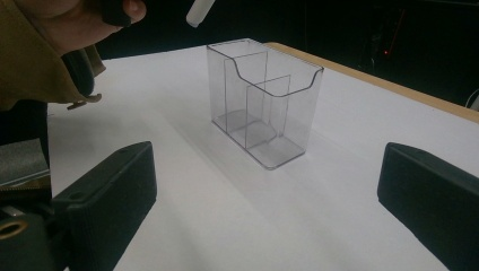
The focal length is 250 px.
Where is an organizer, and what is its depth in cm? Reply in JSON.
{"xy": [267, 120], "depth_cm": 23.1}
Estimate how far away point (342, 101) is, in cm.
40.7
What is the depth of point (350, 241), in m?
0.197
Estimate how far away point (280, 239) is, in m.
0.196
